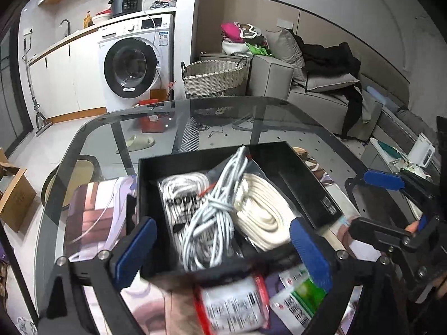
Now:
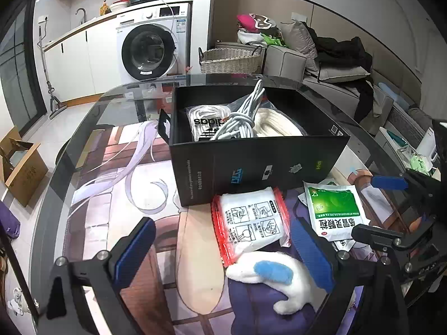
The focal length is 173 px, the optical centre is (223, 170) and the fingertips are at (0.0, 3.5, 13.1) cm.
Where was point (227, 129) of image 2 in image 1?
[203, 218]
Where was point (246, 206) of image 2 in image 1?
[226, 300]
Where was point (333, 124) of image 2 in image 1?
[326, 196]
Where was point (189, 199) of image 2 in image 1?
[172, 285]
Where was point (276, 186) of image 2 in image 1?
[258, 268]
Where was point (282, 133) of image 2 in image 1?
[267, 208]
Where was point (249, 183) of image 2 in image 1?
[229, 275]
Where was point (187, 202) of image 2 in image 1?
[170, 287]
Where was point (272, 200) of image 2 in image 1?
[252, 290]
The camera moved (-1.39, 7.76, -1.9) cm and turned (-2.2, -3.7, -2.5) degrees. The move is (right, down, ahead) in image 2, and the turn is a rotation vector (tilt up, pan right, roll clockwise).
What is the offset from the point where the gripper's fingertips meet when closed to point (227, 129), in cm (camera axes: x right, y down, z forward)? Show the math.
Same point in image 1: (203, 218)
Lens distortion: small
With the camera's turn undone = (203, 218) rotated by (2.2, 3.7, 2.5) degrees = (212, 210)
Shift in y = 210 − 129 = 81 px
Pixels from centre = 210 − 170 = 40 px
Depth = (focal length × move down − pixels from centre × move ahead) / shift = (173 × 7.76 − 40 × (-1.9)) / 81 = (1342.48 − (-76)) / 81 = 1418.48 / 81 = 17.5 cm
Right of the camera = (x − centre x) × depth / focal length = (227 − 223) × 17.5 / 173 = 0.4 cm
Down from the camera = (y − centre y) × depth / focal length = (129 − 170) × 17.5 / 173 = -4.1 cm
From the fingertips = (right, down, depth) − fingertips = (0.4, -4.1, 17.5) − (0.0, 3.5, 13.1) = (0.4, -7.6, 4.4) cm
Would closing now pinch that exact spot? no
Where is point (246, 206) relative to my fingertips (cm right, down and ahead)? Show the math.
Same point in image 1: (226, 300)
Lens distortion: too large to triangulate
Depth by eye ≈ 13.9 cm
Right of the camera = (x − centre x) × depth / focal length = (246 − 223) × 13.9 / 173 = 1.8 cm
Down from the camera = (y − centre y) × depth / focal length = (206 − 170) × 13.9 / 173 = 2.9 cm
From the fingertips = (right, down, depth) − fingertips = (1.8, 2.9, 13.9) − (0.0, 3.5, 13.1) = (1.8, -0.6, 0.8) cm
Would closing now pinch that exact spot? maybe
